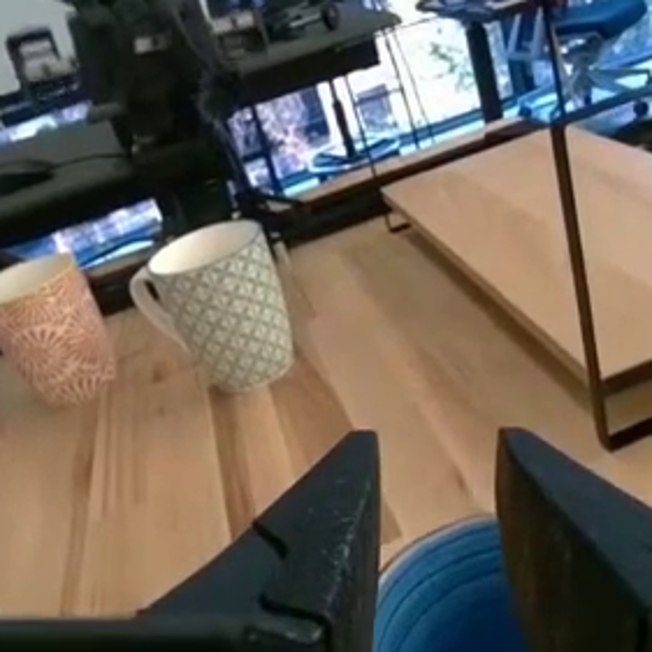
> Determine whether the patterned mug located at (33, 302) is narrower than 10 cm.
Yes
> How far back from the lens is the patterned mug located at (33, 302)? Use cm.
56.0 cm
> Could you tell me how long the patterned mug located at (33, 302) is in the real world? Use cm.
12.6 cm
